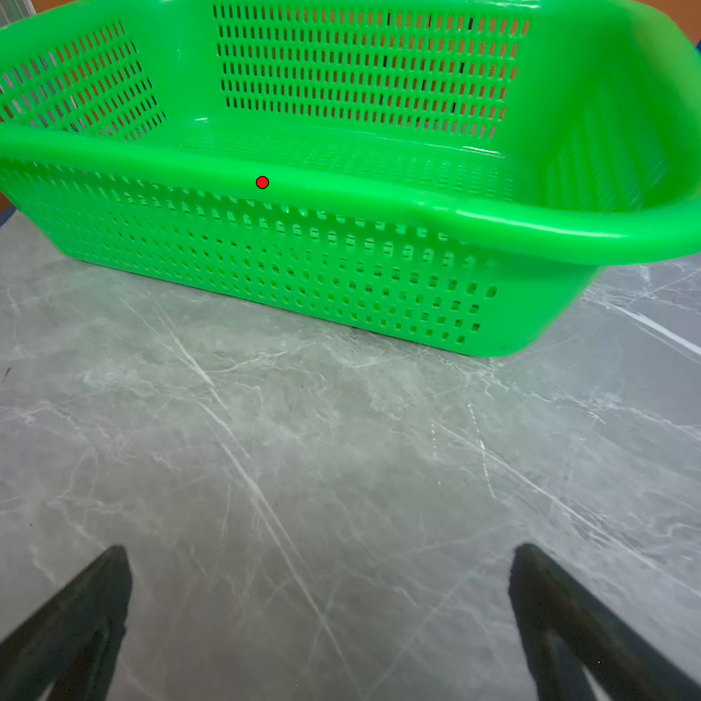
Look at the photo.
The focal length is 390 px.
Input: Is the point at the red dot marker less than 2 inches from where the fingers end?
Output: nope
